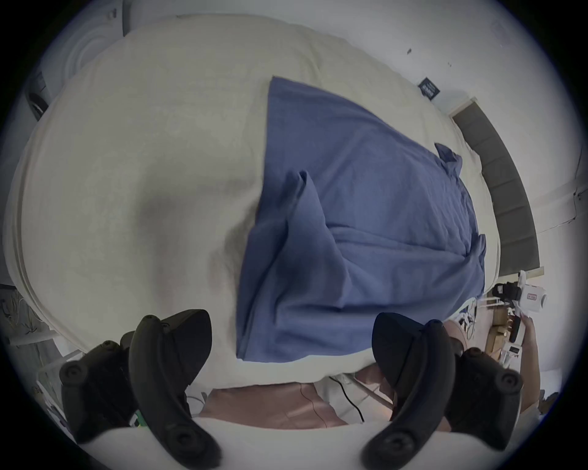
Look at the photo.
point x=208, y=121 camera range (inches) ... 5.8
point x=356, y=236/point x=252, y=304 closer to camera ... point x=252, y=304
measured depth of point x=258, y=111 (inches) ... 6.7
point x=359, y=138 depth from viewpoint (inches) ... 8.6
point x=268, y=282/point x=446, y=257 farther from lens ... point x=446, y=257
